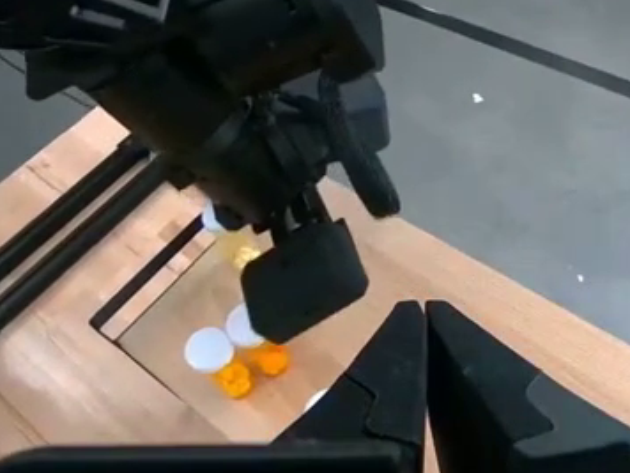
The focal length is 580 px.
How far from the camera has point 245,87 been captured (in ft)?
0.851

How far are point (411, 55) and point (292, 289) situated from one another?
1875mm

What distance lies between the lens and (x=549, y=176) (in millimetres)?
1611

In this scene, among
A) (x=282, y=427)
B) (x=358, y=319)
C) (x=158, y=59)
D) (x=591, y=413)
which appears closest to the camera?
(x=591, y=413)

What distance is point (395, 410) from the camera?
0.212 feet

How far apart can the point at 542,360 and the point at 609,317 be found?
1159 millimetres

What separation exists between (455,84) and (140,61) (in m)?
1.791

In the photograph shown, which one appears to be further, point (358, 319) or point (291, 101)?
point (358, 319)

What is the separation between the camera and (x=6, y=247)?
67.2 cm

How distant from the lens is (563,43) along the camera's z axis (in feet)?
6.209

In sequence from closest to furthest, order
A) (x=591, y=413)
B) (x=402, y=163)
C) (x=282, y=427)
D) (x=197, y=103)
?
(x=591, y=413) → (x=197, y=103) → (x=282, y=427) → (x=402, y=163)

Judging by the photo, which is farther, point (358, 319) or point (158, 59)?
point (358, 319)

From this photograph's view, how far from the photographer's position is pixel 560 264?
145.6 centimetres

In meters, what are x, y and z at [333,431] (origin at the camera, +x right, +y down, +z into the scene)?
(0.002, 0.020, 0.061)

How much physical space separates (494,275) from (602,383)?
98 mm

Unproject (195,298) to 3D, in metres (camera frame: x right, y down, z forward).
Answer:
(-0.085, 0.045, 0.432)

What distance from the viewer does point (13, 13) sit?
0.216m

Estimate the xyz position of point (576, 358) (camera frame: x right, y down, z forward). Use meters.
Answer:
(0.167, 0.078, 0.353)

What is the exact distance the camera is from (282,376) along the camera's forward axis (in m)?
0.385

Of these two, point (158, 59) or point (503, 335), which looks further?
point (503, 335)

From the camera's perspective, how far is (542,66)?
73.02 inches

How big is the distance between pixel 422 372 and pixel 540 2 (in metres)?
2.298

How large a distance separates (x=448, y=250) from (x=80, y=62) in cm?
27.0
